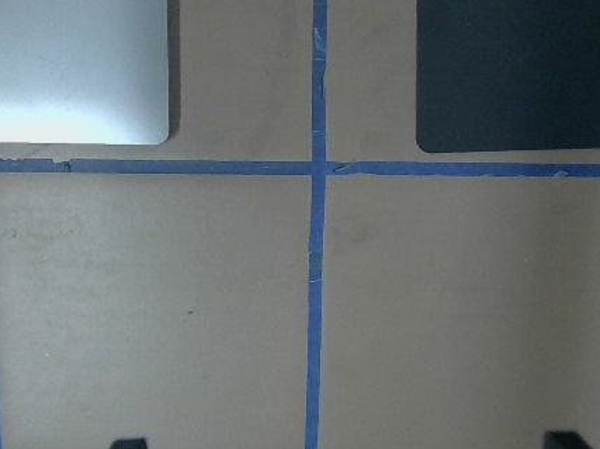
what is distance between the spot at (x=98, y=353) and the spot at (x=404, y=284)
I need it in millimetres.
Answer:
approx. 239 mm
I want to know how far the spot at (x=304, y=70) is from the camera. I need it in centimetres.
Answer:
approx. 45.7 cm
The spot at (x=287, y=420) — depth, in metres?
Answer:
approx. 0.508 m
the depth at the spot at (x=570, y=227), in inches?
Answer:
approx. 19.1 in
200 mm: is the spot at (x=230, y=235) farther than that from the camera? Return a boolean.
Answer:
true
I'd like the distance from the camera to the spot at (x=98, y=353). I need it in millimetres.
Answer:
approx. 493 mm
